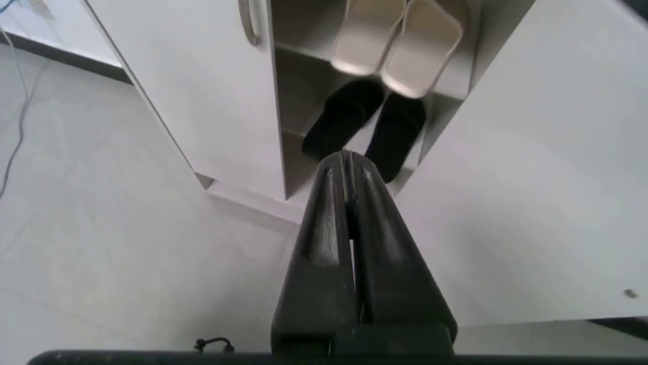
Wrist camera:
deeper of the black slippers @ (x=396, y=134) and pixel (x=154, y=246) ... pixel (x=154, y=246)
deeper of pixel (x=63, y=237) and pixel (x=89, y=107) ... pixel (x=89, y=107)
deeper of pixel (x=65, y=189) and pixel (x=150, y=341) ... pixel (x=65, y=189)
pixel (x=88, y=230) distance to camera ... 101.9 centimetres
pixel (x=176, y=277) distance from viewpoint ... 98.1 centimetres
distance from pixel (x=150, y=341) to the black slippers @ (x=396, y=134) ... 86.6 centimetres
